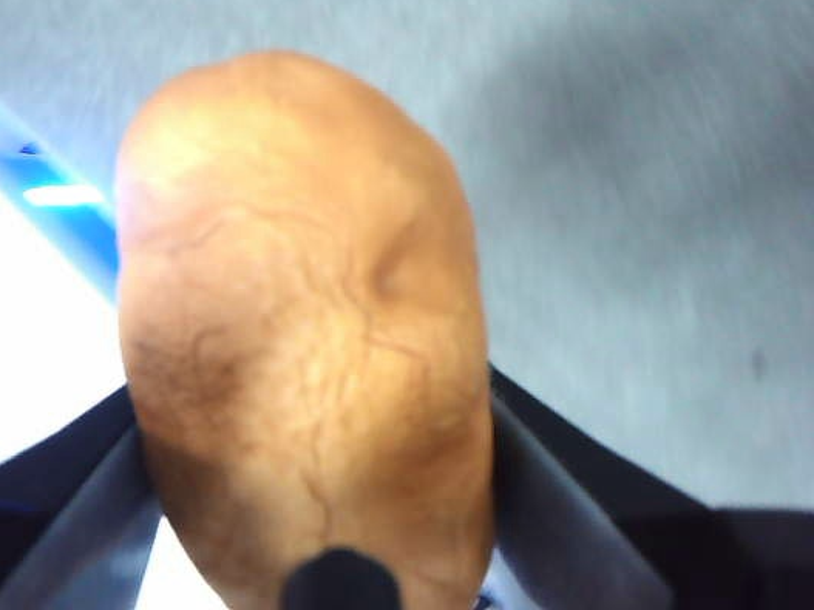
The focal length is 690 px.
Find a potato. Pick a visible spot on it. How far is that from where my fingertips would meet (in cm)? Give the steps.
Where the fingertips would meet: at (331, 371), depth: about 13.4 cm
Potato: at (303, 362), depth: about 8.2 cm
Forward = object depth - fingertip depth = 8.2 - 13.4 = -5.2 cm
Right of the fingertips: about -0.3 cm
Down from the fingertips: about -1.1 cm
Straight-line distance = sqrt(forward^2 + right^2 + down^2) = sqrt((-5.2)^2 + (-0.3)^2 + (-1.1)^2) = 5.3 cm
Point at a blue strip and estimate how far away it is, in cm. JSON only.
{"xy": [13, 132], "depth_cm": 26.2}
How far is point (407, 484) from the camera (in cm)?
8.6
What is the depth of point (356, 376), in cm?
8.3
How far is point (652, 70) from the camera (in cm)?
22.8
